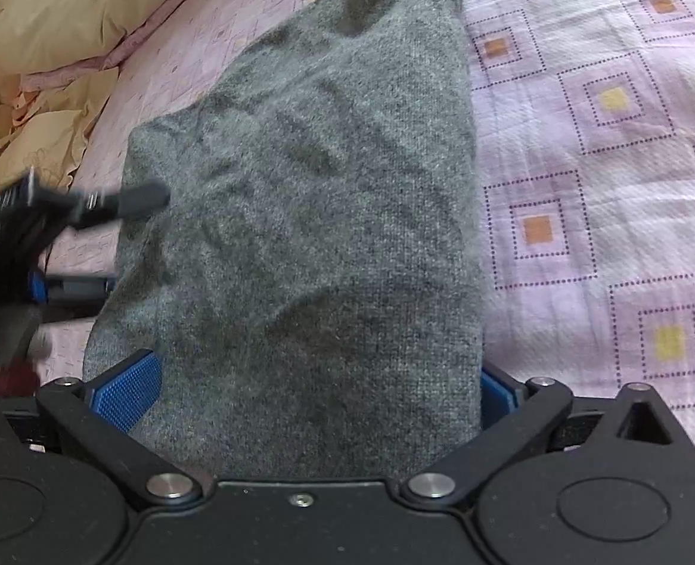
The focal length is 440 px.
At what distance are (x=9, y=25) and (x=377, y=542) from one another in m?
0.977

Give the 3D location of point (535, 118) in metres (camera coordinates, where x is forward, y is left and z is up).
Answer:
(0.158, -0.076, 0.063)

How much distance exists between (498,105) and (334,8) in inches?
4.48

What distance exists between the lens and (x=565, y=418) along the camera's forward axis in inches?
3.26

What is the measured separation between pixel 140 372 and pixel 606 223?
0.151 meters

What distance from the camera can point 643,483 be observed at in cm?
5.3

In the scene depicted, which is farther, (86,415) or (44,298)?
(44,298)

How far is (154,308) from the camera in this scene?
18.1cm

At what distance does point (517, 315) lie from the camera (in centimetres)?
14.3

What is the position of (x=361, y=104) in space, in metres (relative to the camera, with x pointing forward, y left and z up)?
(0.146, -0.006, 0.062)

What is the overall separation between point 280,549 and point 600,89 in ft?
0.584

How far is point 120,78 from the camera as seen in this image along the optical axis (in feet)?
2.022

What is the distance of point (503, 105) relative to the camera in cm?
16.9

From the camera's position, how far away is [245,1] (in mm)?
381

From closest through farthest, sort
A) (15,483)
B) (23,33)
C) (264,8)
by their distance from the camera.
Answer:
(15,483)
(264,8)
(23,33)

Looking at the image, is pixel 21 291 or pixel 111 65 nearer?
pixel 21 291

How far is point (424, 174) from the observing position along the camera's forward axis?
0.129 meters

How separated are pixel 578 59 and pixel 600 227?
77mm

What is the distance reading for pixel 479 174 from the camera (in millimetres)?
166

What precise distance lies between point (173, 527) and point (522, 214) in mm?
145

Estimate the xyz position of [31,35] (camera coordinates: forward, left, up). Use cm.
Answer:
(57.1, 57.4, 45.0)

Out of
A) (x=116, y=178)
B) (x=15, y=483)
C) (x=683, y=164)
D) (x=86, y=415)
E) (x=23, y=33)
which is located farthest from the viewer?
(x=23, y=33)
